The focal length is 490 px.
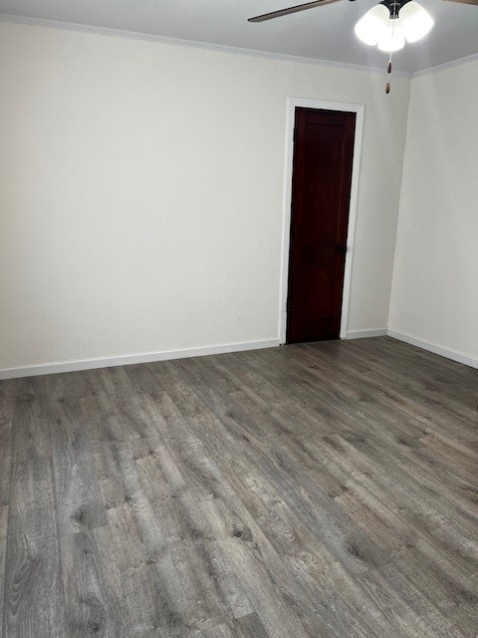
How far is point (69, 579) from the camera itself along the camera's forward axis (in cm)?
197

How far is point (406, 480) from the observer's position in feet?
8.91

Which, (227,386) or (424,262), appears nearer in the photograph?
(227,386)

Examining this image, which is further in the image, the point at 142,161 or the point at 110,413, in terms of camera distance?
the point at 142,161

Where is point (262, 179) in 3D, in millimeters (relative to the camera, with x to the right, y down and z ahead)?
(223, -1326, 4637)

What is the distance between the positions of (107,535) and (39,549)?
0.94ft

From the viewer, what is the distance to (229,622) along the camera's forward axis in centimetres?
178

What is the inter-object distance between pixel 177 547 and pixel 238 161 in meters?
3.42

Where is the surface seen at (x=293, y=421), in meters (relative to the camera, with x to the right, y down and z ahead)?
(0.38, 0.72, 3.42)

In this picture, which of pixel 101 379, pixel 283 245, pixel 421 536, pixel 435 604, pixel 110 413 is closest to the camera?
pixel 435 604

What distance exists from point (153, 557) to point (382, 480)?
4.36ft

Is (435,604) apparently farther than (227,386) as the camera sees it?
No

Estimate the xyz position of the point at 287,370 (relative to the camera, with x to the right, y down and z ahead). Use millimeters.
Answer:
(439, 466, 4414)

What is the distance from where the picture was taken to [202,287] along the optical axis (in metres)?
4.62

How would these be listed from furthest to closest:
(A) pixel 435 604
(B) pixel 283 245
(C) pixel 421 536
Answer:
(B) pixel 283 245 > (C) pixel 421 536 > (A) pixel 435 604

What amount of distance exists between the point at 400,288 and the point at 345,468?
3079 mm

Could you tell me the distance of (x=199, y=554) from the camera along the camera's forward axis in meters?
2.12

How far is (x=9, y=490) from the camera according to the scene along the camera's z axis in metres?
2.54

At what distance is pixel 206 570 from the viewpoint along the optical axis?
6.66 ft

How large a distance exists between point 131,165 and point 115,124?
0.35 metres

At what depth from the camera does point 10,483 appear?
2.60 meters

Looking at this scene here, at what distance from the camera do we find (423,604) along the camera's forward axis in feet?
6.15

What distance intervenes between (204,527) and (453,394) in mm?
2550
